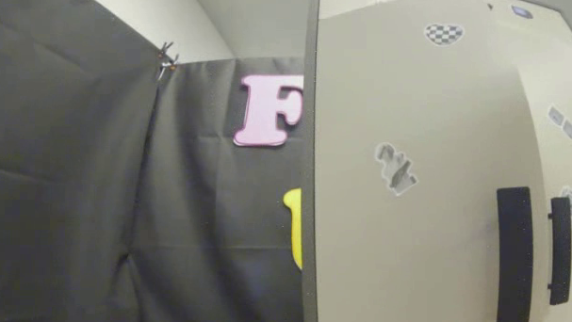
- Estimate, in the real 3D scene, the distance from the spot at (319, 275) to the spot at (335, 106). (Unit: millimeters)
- about 250 mm
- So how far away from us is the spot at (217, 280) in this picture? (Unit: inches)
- about 32.5 in
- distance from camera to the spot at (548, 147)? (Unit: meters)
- about 0.301 m
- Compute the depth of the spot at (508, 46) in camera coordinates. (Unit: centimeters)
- about 36.5 cm
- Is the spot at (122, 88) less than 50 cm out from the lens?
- no
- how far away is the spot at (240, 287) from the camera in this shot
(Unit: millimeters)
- about 818 mm
